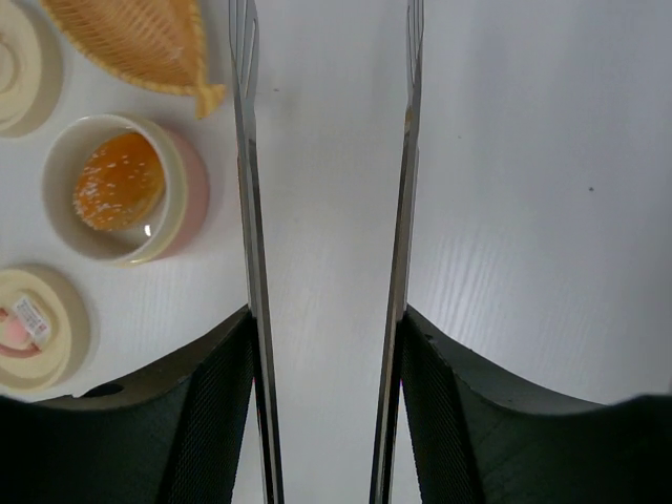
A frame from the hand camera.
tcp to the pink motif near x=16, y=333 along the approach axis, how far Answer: 10.0 centimetres in the pointing direction.
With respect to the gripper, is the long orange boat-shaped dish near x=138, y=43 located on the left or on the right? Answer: Left, judging by the image.
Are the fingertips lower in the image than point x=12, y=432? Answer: No.
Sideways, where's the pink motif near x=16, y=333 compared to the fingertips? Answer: Looks like 28.0 centimetres left.
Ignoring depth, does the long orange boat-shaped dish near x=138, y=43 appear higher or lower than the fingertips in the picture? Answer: In the picture, the long orange boat-shaped dish near x=138, y=43 appears higher than the fingertips.
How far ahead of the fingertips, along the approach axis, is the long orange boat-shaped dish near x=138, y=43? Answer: 26.3 centimetres along the approach axis.
